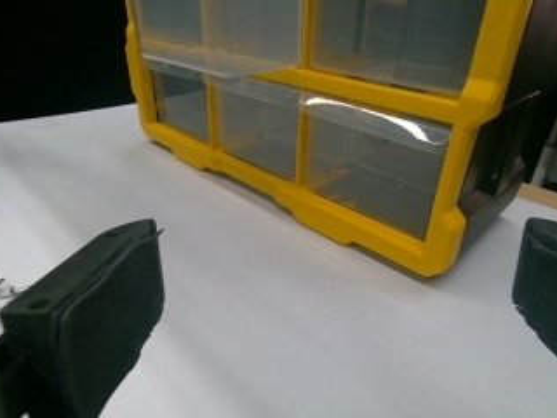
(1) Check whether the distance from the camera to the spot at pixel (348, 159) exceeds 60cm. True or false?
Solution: false
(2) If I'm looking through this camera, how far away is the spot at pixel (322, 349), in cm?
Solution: 20.4cm or so.
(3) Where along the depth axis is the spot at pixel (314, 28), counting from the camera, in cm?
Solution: Approximately 25.7cm.
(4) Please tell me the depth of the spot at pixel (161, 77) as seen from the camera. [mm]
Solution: Roughly 427mm from the viewpoint.
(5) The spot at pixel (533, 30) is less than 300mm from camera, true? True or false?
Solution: true
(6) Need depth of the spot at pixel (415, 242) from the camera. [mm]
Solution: 247mm, roughly.
